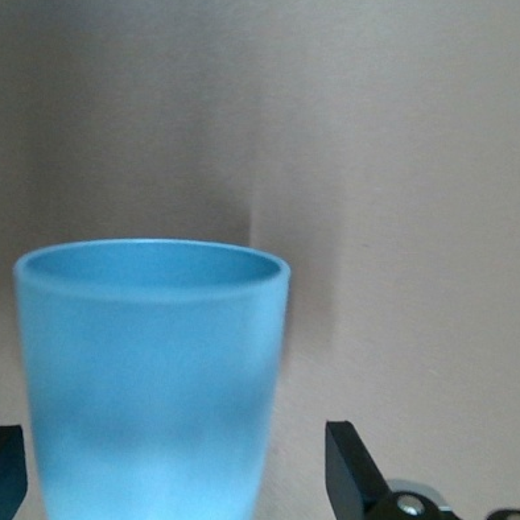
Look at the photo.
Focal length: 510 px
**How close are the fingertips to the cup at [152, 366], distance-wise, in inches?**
I estimate 2.2 inches.

